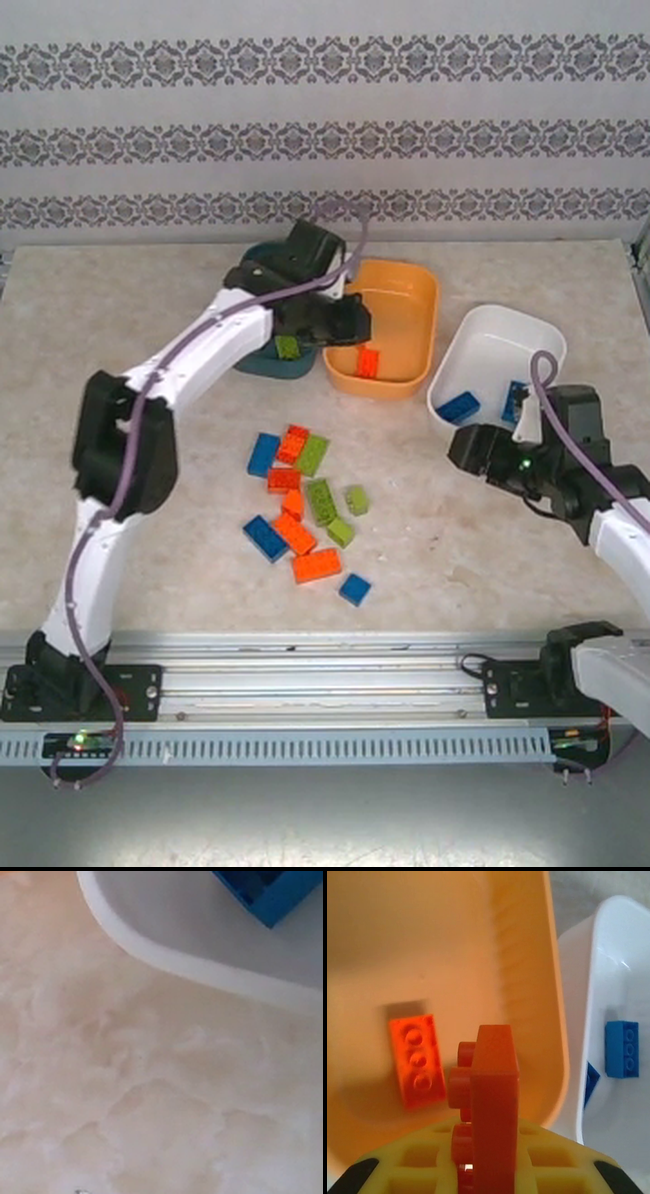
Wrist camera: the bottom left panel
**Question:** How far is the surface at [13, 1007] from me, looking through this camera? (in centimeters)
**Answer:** It's roughly 26.6 centimeters from the lens.

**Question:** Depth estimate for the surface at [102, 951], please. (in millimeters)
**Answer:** It's 247 millimeters away.

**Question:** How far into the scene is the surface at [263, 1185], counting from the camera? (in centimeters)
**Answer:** About 19.8 centimeters from the camera.

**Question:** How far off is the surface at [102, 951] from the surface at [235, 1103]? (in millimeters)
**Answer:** Straight line: 84 millimeters.

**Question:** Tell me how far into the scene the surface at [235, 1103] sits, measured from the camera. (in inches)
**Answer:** 8.2 inches.

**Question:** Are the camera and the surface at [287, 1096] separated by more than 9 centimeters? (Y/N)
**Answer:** Y

